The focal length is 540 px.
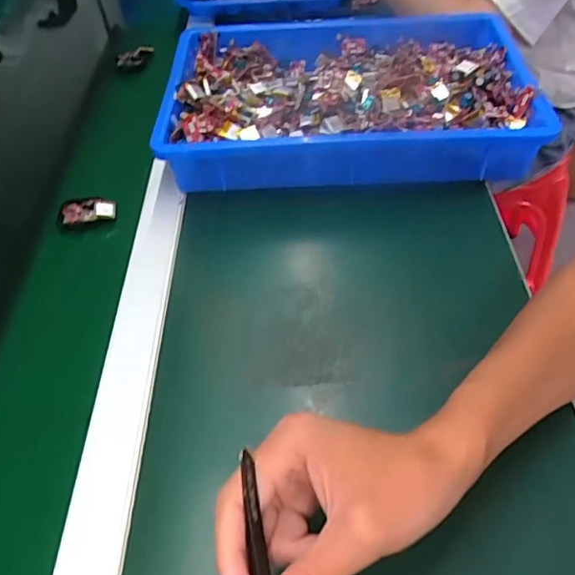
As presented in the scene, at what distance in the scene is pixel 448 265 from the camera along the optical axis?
470mm

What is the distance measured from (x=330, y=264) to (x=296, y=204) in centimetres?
9.9

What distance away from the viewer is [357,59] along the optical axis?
0.624 m

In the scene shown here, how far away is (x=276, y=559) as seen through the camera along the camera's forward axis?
0.267 m

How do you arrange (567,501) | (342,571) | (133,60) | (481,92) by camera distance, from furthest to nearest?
1. (133,60)
2. (481,92)
3. (567,501)
4. (342,571)

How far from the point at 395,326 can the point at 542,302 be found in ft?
0.354

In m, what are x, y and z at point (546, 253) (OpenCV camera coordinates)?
(0.529, -0.070, 1.112)

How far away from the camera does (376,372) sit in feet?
1.326

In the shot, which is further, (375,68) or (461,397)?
(375,68)

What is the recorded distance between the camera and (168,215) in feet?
1.831

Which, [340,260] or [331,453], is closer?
[331,453]

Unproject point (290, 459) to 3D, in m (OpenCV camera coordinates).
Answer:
(0.001, 0.082, 0.261)

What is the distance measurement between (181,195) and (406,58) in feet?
0.913

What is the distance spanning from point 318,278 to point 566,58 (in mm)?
627

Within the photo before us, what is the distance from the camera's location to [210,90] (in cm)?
57.0

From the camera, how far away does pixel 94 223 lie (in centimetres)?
53.1

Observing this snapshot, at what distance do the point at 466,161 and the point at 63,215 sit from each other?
1.275 ft

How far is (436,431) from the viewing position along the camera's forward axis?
0.940ft

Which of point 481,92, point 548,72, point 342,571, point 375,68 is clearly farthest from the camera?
point 548,72

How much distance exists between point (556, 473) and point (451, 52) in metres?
0.438

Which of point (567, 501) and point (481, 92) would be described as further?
point (481, 92)

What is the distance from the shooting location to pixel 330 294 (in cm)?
45.3

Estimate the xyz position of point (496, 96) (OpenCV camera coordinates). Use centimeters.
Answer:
(21.0, -19.1, 54.5)
